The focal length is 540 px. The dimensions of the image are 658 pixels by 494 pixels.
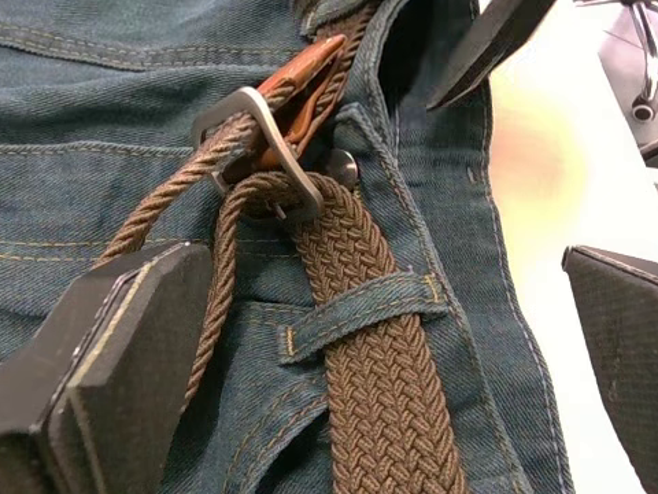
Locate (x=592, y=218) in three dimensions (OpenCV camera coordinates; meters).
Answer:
(0.102, -0.011, 0.204)

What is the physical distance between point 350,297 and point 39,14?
0.17 m

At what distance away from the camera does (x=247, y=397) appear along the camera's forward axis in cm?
14.8

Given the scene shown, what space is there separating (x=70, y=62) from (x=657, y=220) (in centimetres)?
23.3

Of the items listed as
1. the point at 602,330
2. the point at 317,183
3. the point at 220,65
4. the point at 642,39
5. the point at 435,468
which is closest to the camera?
the point at 602,330

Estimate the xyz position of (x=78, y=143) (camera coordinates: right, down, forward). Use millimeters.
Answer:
(-82, -34, 180)

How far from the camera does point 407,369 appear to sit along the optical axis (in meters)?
0.14

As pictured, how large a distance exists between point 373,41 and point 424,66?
0.04 meters

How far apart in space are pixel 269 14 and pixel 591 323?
0.17 meters

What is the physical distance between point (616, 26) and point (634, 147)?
3.940 feet

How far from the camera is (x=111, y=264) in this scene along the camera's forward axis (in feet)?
0.27

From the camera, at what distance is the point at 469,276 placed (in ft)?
0.59

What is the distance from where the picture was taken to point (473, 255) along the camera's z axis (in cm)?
18.4

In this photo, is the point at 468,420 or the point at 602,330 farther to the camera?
the point at 468,420

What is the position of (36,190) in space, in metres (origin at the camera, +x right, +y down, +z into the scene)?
(-0.091, -0.018, 0.172)

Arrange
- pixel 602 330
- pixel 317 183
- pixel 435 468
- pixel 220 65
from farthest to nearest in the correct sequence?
pixel 220 65 > pixel 317 183 > pixel 435 468 > pixel 602 330

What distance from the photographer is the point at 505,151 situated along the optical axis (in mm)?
213

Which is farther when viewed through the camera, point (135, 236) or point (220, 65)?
point (220, 65)

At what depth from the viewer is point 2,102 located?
0.18 m

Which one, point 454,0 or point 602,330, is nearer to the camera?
point 602,330

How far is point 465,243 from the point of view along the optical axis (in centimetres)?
18.5

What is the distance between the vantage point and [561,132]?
221 millimetres

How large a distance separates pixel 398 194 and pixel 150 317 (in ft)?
0.37
